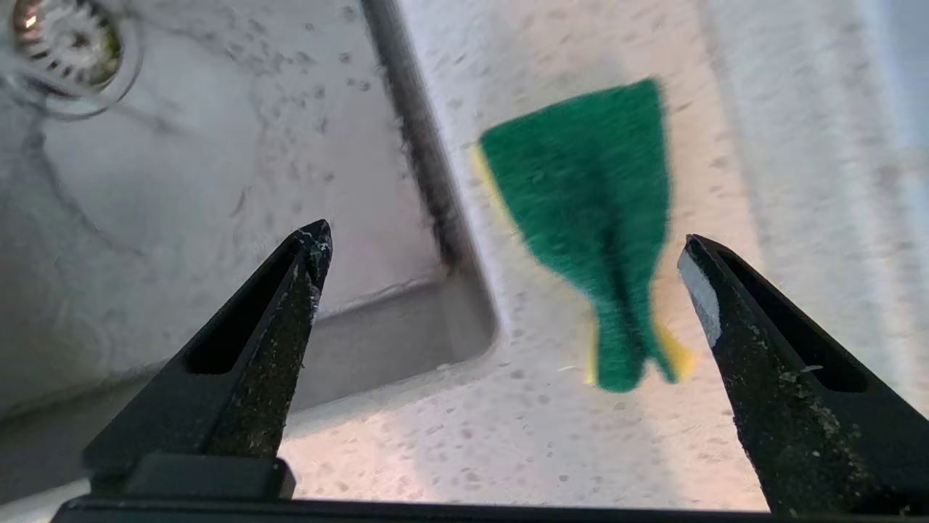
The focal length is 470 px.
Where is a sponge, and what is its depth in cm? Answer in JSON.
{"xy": [588, 211], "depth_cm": 14.8}
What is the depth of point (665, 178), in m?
0.146
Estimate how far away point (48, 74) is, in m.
0.355
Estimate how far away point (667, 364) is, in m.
0.148
